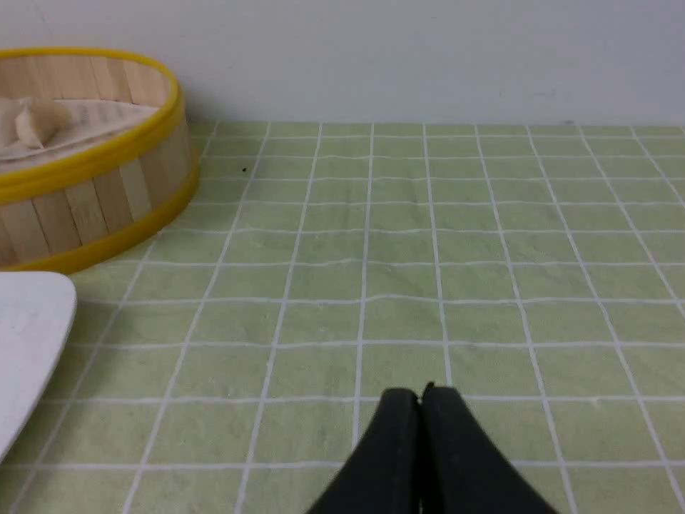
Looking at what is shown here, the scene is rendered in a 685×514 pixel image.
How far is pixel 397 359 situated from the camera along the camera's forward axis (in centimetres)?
34.7

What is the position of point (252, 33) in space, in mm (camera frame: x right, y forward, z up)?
(-77, 575, 193)

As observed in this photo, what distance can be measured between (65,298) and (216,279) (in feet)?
0.28

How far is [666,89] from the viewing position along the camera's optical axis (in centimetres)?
56.7

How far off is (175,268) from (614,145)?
38.3cm

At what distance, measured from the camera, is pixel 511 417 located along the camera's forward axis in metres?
0.31

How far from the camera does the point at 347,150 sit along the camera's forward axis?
1.849 feet

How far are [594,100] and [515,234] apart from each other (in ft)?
0.71

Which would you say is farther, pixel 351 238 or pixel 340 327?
pixel 351 238

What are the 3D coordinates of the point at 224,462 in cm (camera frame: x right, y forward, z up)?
(-5.3, 29.9, -9.3)

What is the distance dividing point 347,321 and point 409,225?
112 mm

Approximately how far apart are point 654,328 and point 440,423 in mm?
308

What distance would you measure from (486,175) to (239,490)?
12.91 inches

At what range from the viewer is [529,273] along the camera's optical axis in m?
0.41

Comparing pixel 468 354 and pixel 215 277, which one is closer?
pixel 468 354

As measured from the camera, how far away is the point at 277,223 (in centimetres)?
46.9

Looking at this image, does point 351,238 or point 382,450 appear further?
point 351,238

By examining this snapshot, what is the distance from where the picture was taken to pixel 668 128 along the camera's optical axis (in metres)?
0.58

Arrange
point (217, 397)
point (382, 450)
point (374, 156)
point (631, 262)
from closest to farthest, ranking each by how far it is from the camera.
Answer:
point (382, 450), point (217, 397), point (631, 262), point (374, 156)

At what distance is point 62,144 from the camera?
0.52 m

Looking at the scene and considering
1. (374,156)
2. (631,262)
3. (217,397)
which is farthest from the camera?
(374,156)

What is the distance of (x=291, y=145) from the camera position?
22.64 inches

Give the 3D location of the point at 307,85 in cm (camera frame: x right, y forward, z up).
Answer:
(-3.1, 59.7, 15.6)
